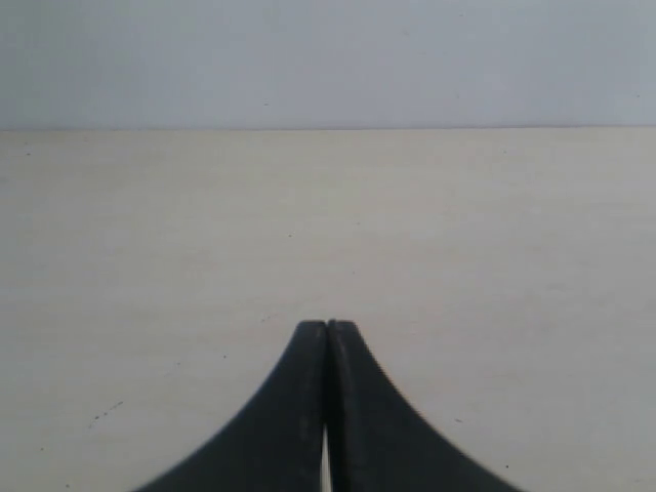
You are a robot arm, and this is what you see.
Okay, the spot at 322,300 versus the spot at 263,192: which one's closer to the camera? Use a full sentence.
The nearer to the camera, of the spot at 322,300 and the spot at 263,192, is the spot at 322,300.
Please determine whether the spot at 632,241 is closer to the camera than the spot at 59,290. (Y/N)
N.
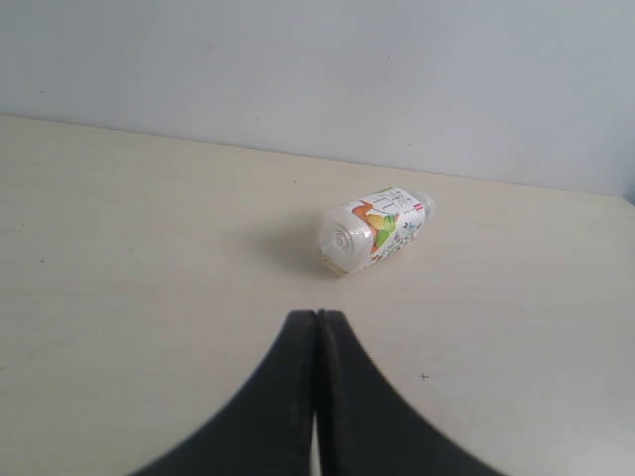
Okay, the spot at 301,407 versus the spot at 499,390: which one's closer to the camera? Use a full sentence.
The nearer to the camera, of the spot at 301,407 and the spot at 499,390, is the spot at 301,407.
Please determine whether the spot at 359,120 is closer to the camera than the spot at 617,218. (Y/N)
Y.
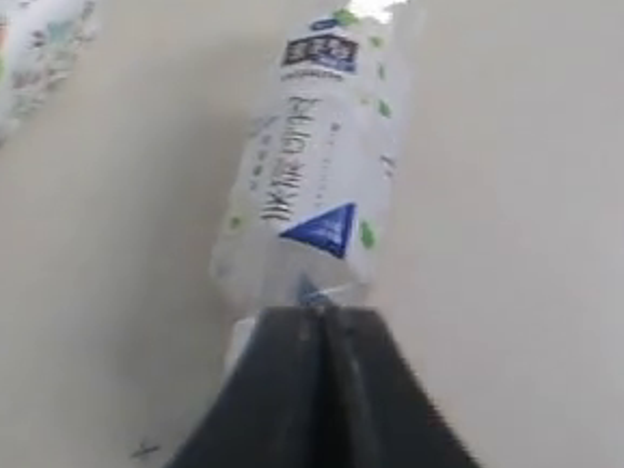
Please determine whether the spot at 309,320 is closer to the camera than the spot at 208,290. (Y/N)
Y.
